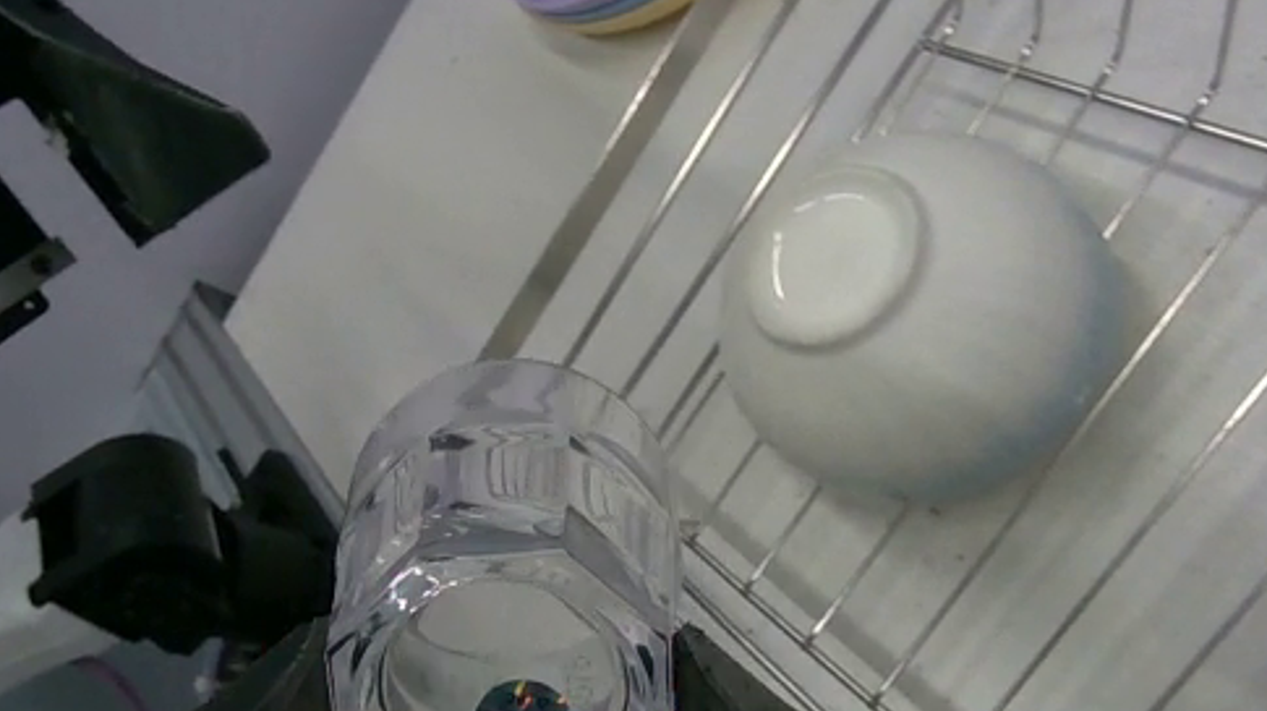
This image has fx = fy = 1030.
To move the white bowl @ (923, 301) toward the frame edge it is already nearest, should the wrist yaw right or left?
Left

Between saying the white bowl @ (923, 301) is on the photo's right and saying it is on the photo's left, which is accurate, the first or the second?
The first

